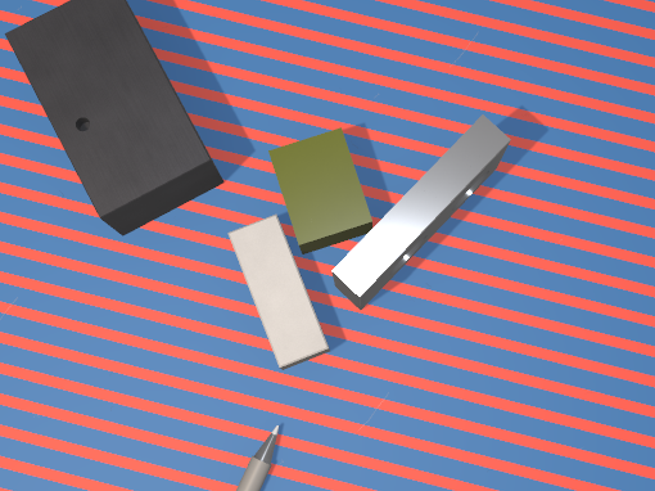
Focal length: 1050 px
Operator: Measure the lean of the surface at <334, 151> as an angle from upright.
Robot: 90°
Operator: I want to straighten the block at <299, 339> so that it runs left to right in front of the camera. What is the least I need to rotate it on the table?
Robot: 69°
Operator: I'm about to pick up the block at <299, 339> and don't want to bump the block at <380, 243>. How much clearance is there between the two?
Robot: 1.6 cm
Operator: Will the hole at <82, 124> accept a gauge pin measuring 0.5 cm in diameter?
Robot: yes
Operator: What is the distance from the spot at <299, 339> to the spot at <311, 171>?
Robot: 9.5 cm
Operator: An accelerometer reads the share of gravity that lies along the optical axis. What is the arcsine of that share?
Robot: 80°
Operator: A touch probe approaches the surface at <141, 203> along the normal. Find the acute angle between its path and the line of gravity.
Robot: 89°
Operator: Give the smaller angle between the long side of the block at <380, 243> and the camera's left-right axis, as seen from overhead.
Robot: 46°
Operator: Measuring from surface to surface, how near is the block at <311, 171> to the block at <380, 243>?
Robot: 0.6 cm
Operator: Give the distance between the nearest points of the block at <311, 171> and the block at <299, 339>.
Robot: 0.5 cm
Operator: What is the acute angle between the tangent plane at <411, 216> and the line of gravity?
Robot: 90°
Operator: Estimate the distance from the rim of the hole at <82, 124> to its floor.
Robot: 0.9 cm
